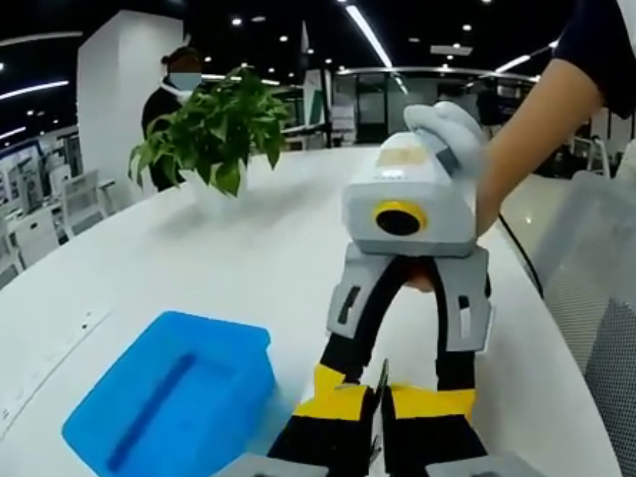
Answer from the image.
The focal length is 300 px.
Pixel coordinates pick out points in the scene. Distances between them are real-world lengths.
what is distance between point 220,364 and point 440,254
~21.1 cm
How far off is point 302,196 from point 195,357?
~58.1 cm
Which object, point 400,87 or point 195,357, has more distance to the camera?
point 400,87
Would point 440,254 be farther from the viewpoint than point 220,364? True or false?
false
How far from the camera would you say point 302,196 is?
~79.1 cm
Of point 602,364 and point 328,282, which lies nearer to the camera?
point 602,364
